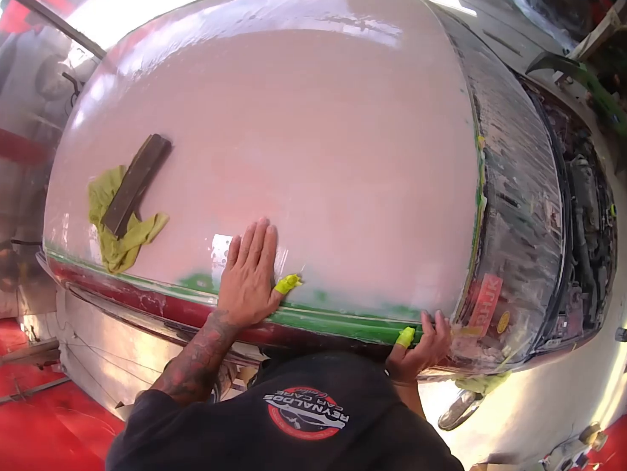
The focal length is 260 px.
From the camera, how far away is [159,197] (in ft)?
1.508

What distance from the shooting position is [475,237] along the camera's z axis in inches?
17.40

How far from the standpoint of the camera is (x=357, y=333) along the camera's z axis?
0.424 metres

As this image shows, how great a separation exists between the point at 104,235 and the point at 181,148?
0.870 ft

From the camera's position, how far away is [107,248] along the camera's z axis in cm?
44.6

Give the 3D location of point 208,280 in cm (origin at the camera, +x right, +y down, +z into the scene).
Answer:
(-18.8, 8.0, 43.8)

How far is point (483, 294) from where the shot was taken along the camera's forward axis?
47.2 cm

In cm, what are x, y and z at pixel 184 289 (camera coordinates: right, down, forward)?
(-24.5, 10.3, 44.9)

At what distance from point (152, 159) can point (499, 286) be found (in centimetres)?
81.6

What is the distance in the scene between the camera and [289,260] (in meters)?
0.429

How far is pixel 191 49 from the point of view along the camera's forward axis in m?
0.499

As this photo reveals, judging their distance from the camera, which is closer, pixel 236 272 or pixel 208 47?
pixel 236 272

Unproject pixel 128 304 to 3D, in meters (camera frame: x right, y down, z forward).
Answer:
(-0.434, 0.163, 0.490)

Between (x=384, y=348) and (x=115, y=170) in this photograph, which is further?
(x=115, y=170)

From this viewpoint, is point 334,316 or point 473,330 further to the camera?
point 473,330

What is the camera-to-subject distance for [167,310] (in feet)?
1.511

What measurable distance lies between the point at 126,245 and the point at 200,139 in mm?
269

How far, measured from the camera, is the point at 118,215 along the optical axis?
1.445ft

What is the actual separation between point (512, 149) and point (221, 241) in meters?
0.758

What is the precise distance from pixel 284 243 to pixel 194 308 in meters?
0.219

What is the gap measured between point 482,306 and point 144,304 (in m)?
0.738
